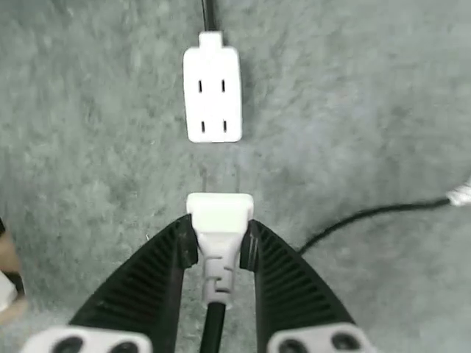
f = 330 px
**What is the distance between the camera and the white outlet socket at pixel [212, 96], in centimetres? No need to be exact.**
About 17 cm.

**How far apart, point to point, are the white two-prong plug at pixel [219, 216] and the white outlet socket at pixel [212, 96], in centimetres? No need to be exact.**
Somewhere around 7 cm.

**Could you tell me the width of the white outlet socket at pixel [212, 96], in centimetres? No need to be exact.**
Maybe 3 cm.

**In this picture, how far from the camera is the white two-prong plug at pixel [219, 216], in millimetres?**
Estimated at 123 mm.

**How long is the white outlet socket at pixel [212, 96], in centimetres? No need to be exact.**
6 cm or so.

